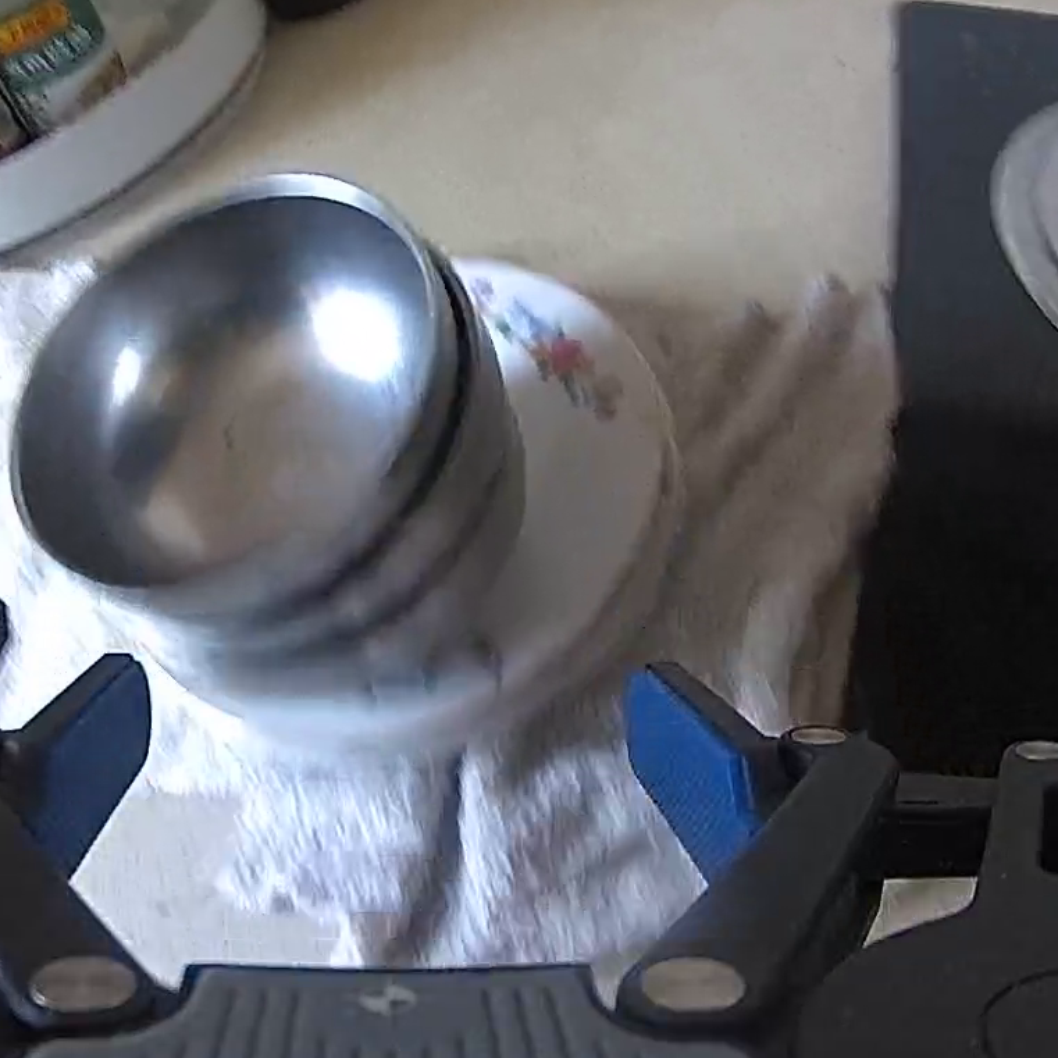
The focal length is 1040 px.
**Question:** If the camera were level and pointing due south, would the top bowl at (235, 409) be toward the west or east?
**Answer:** east

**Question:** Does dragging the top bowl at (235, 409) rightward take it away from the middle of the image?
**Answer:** no

